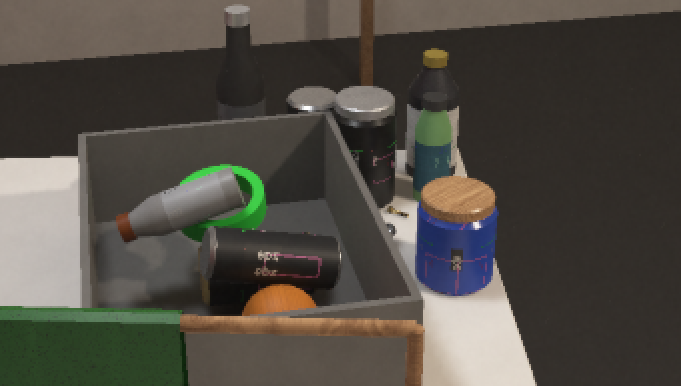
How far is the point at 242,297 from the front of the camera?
115.4 centimetres

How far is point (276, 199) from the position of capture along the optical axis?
135.9 centimetres

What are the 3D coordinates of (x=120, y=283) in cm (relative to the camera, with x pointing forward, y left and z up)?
(121.1, 24.2, -9.9)

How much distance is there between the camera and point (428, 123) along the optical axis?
1.319m

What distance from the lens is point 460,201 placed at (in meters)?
1.165

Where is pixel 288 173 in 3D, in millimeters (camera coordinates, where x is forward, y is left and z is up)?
(1345, 64, 25)

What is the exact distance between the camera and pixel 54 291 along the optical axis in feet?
3.943

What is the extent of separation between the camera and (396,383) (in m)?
1.026

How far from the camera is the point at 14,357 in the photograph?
0.732 m

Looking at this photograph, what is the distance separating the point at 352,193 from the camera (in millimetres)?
1202

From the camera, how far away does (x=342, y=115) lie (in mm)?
1296

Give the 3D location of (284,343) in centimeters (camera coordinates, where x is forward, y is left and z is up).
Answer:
(97.6, 4.9, -13.2)
